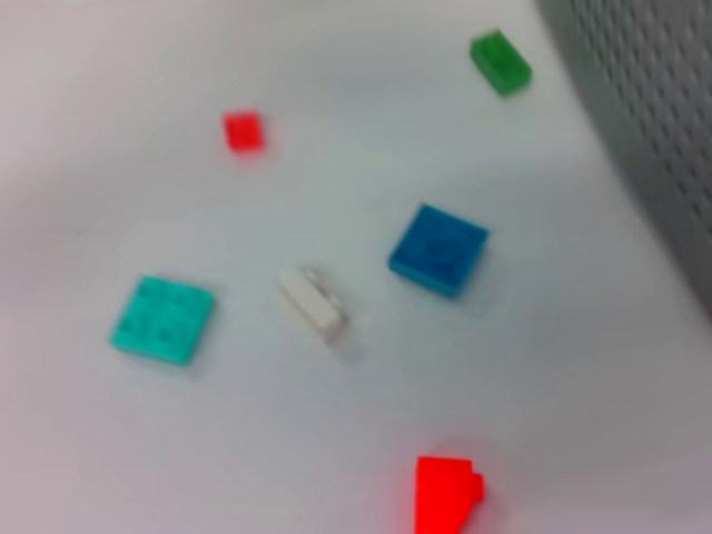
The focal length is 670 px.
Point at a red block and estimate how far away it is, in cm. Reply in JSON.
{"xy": [448, 490], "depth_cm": 21.9}
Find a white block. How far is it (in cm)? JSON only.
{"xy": [307, 295], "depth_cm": 26.6}
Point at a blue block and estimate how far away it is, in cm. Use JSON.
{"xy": [441, 247], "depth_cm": 26.9}
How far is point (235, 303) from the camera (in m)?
0.274
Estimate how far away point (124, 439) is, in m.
0.250
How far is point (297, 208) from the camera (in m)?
0.294
